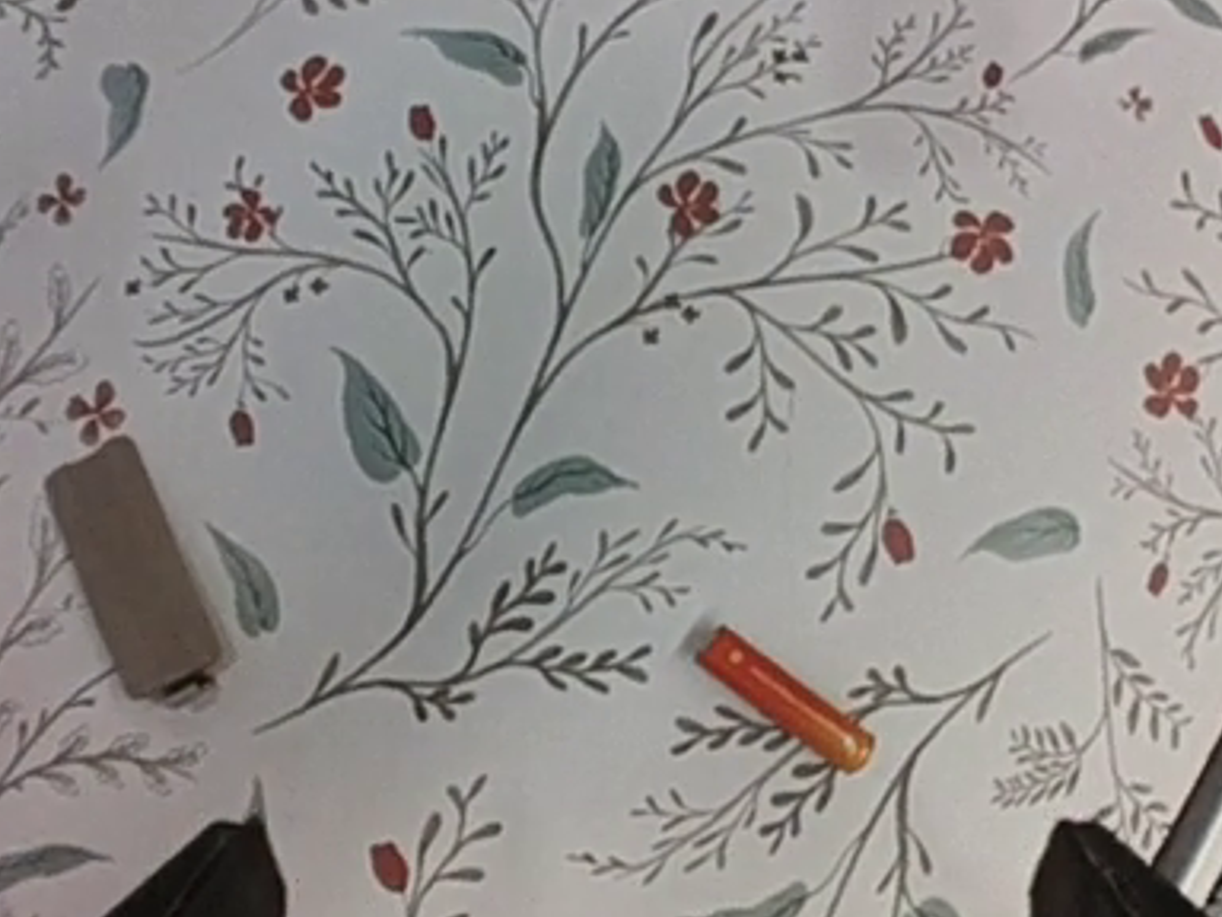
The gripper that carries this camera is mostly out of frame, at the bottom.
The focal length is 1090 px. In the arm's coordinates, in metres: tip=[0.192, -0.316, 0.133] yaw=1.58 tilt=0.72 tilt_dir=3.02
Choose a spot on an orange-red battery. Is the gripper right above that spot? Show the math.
Orange-red battery: pixel (730, 654)
Spot straight below the gripper: (583, 751)
Gap right in the image ≈ 0.030 m
Gap up in the image ≈ 0.022 m
Image right, in the arm's axes = (cos(yaw), sin(yaw)) = (cos(1.58), sin(1.58)) = (-0.009, 1.000)
Image up, in the arm's axes = (-sin(yaw), cos(yaw)) = (-1.000, -0.009)
Move = gap right × image right + gap up × image up = 0.030 × (-0.009, 1.000) + 0.022 × (-1.000, -0.009) = (-0.022, 0.030) m
Target = tip + move = (0.192, -0.316) + (-0.022, 0.030) = (0.170, -0.286) m
Distance to move = √((-0.022)² + 0.030²) = 0.037 m
Lined up (within 0.02 m)? 0.037 ≥ 0.02, so no
